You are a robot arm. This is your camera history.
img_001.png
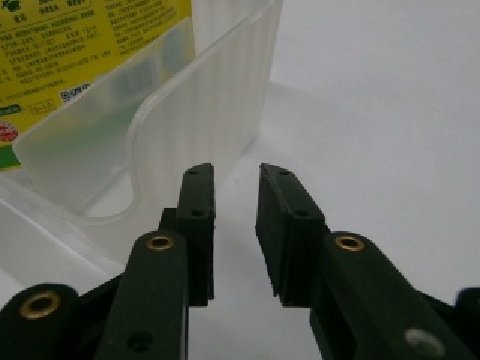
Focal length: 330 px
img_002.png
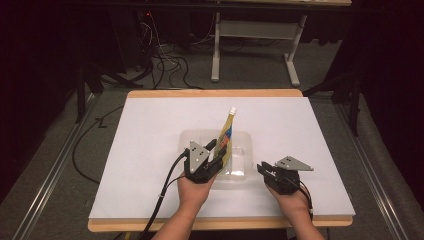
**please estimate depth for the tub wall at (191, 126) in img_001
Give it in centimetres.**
Around 12.9 cm

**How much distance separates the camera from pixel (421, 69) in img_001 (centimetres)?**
Around 26.4 cm

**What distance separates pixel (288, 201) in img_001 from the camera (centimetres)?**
Around 8.0 cm

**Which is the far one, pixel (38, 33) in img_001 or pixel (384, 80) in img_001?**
Pixel (384, 80) in img_001

